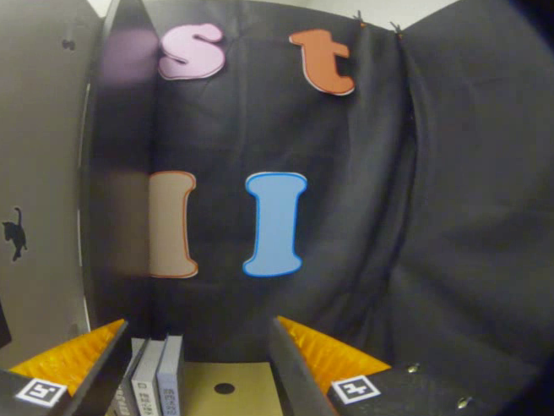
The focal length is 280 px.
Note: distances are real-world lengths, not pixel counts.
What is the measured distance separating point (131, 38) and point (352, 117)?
2.000 ft

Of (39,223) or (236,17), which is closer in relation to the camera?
(39,223)

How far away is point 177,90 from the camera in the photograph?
0.621m

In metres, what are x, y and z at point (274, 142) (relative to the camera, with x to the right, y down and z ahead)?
(0.000, -0.193, 0.693)

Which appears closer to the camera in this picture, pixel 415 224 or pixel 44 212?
pixel 44 212

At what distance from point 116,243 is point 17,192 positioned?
25.9cm

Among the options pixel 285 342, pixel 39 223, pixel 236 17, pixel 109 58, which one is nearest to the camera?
pixel 285 342

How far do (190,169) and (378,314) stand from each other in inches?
31.84

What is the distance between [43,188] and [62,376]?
0.253 m

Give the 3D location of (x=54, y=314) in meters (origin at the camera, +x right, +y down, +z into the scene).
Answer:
(-0.255, 0.151, 0.218)

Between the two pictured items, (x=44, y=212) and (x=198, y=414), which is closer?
(x=44, y=212)

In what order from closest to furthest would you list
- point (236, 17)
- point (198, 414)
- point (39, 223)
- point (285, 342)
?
point (285, 342)
point (39, 223)
point (198, 414)
point (236, 17)

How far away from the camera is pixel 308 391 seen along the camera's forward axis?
7.8 centimetres

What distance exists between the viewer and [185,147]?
644 millimetres

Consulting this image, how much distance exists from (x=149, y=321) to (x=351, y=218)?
66.3cm

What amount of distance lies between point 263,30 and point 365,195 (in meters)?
0.615

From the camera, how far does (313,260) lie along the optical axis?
30.02 inches

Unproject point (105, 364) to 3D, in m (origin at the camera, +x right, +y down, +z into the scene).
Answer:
(-0.066, 0.076, 0.078)

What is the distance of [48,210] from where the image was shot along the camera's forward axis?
0.223 m

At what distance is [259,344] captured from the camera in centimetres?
77.3

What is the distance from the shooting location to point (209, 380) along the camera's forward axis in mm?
650

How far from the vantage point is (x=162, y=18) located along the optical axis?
1.906ft

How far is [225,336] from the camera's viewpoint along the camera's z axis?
74.3 centimetres
